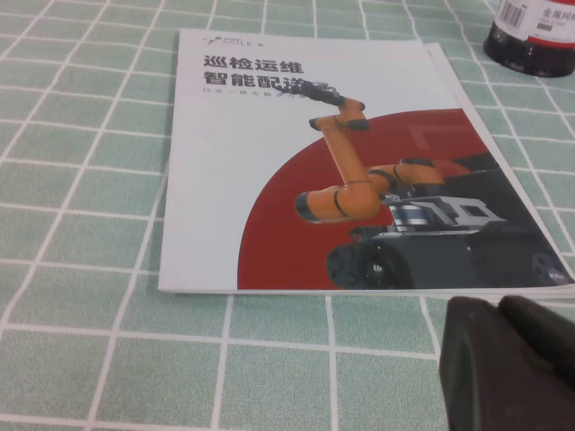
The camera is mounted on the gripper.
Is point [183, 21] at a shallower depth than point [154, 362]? no
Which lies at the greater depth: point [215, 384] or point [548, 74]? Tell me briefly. Point [548, 74], I'd say.
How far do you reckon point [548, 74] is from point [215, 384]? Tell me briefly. About 40.9 cm, straight-line.
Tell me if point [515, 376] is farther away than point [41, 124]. no
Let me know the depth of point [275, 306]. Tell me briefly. 26.5 cm or so.
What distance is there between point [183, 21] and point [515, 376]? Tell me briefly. Best guess: 48.4 cm.
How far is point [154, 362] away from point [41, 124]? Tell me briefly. Best guess: 20.4 cm.
